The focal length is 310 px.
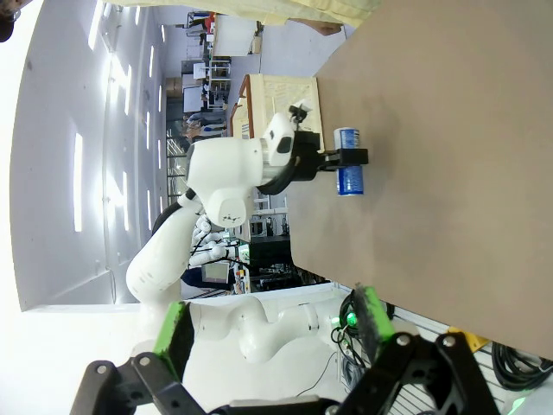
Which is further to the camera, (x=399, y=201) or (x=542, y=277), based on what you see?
(x=399, y=201)

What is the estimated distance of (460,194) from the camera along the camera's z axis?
395 millimetres

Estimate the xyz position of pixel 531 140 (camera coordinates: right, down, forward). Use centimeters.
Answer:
(29.9, -8.5, 26.7)

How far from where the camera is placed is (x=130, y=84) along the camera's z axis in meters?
4.43

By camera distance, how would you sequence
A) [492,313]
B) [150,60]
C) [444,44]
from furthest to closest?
[150,60] > [444,44] > [492,313]

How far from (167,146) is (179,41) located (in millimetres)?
2107

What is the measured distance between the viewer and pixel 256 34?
4.47 meters

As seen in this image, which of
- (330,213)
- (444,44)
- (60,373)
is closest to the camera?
(444,44)

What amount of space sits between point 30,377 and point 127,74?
440.1 centimetres

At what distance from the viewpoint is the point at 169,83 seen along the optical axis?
517.1cm

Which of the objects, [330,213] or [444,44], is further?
[330,213]

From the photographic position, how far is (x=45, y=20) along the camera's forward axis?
1.88m

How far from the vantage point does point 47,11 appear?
1.86m

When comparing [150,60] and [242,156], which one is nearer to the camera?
[242,156]

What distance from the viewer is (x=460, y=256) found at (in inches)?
15.76

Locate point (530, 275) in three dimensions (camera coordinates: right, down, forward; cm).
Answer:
(30.8, 7.5, 28.0)

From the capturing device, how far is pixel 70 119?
8.807 feet

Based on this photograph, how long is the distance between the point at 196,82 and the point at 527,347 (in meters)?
5.85

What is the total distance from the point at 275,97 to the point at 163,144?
489.4 centimetres

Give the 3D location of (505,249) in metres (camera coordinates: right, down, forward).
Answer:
(0.294, 0.046, 0.322)

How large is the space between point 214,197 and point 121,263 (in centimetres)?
408.1

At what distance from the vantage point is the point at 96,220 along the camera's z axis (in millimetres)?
3315

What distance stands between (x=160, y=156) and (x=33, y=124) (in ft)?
10.30
